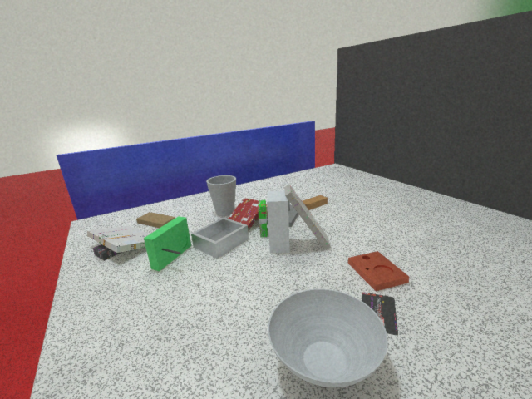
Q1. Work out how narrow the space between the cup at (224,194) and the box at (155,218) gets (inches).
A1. 4.5

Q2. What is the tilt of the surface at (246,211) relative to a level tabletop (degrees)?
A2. 24

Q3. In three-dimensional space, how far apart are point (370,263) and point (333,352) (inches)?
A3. 8.7

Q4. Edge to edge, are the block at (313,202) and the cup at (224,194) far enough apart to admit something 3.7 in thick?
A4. yes

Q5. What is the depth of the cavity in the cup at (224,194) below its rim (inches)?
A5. 4.1

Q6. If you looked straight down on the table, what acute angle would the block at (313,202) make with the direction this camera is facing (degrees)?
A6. 58

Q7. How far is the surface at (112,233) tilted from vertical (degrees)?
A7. 73

